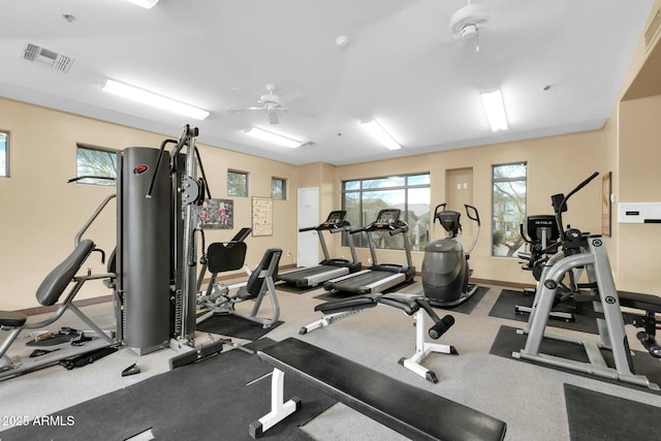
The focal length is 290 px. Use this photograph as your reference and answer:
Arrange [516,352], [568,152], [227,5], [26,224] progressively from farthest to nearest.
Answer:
[568,152], [26,224], [516,352], [227,5]

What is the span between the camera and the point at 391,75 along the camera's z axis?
3389mm

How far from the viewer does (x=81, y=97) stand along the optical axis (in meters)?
3.90

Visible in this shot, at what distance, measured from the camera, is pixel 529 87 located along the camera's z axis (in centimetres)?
364

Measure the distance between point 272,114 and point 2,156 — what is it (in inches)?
146

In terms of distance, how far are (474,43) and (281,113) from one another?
9.15 feet

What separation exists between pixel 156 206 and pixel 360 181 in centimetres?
586

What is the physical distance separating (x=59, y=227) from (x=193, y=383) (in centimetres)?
378

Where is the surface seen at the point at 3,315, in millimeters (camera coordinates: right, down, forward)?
(-2649, 770, 2344)

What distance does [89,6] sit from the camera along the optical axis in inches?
91.4

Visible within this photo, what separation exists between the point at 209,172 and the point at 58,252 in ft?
9.09

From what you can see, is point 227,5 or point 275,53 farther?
point 275,53

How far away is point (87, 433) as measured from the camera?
5.82 feet

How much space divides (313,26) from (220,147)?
14.3ft

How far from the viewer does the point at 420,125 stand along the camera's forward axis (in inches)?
198

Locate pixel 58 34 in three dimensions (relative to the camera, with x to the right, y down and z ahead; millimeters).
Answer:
(-2512, -1716, 2670)

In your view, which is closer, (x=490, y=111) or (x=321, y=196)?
(x=490, y=111)

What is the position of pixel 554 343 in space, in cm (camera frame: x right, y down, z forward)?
(240, 132, 311)

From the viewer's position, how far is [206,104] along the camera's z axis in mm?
4172

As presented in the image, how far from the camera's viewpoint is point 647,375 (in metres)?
2.46

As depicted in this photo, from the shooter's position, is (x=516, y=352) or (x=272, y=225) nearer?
(x=516, y=352)

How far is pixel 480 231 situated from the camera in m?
6.13

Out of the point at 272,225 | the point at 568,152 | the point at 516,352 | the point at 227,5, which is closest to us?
the point at 227,5
